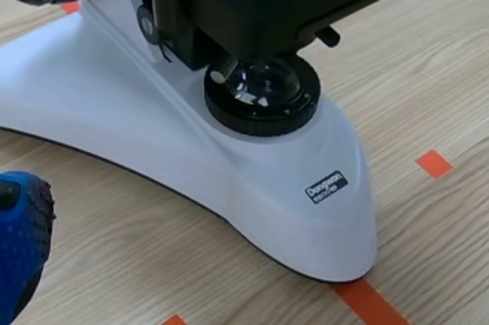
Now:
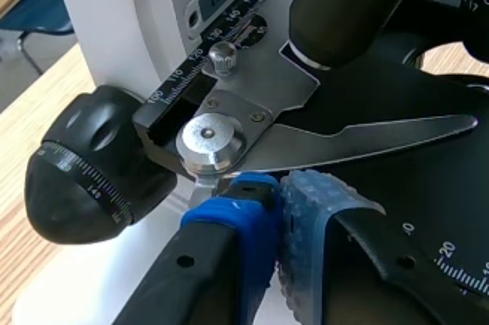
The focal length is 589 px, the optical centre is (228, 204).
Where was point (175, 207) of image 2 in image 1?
[98, 23]
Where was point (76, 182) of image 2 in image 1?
out of view
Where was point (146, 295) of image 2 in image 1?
on the gripper
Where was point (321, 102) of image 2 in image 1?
out of view
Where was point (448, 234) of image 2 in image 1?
out of view
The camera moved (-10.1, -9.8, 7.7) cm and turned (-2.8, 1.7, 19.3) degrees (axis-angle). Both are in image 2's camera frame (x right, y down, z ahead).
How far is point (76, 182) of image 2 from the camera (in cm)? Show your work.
In image 1: out of view, so can't triangulate
Depth: about 21.4 cm
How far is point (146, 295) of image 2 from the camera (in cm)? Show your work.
In image 1: it moves with the camera, so can't triangulate
Depth: about 8.5 cm
